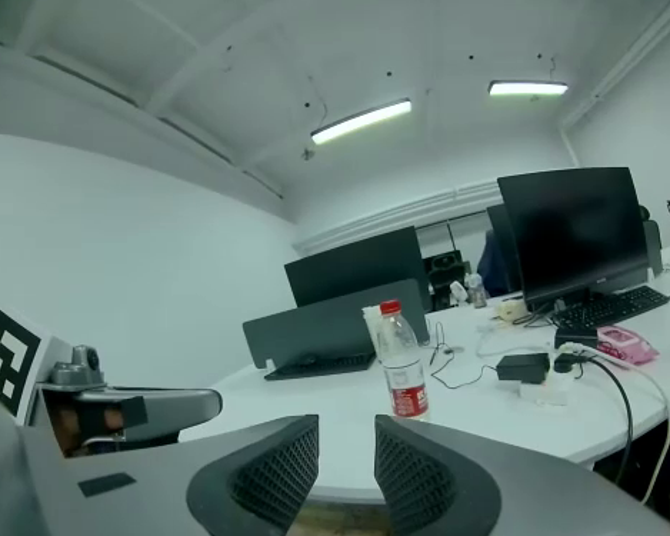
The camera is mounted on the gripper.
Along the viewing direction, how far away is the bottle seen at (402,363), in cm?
Estimated at 29.3cm.

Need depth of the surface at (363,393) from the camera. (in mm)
The surface at (363,393) sits about 489mm away.

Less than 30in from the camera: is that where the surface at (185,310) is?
no

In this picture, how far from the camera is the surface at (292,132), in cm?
The camera is 274.6cm from the surface at (292,132).

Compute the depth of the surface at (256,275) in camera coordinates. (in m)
Depth: 2.485m.

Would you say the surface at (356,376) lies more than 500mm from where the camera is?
yes

